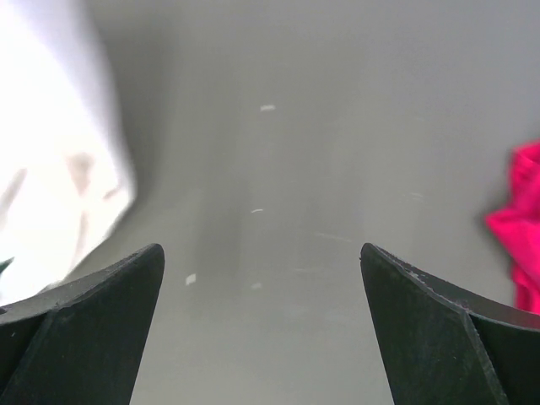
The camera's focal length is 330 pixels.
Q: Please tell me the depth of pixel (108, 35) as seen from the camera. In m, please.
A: 0.330 m
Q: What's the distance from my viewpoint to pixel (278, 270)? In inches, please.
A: 12.6 in
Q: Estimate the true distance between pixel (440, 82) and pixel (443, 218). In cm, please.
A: 15.3 cm
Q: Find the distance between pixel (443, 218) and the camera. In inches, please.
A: 13.6 in
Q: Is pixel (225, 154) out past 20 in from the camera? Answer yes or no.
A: No
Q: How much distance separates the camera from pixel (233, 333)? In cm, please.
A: 30.7 cm
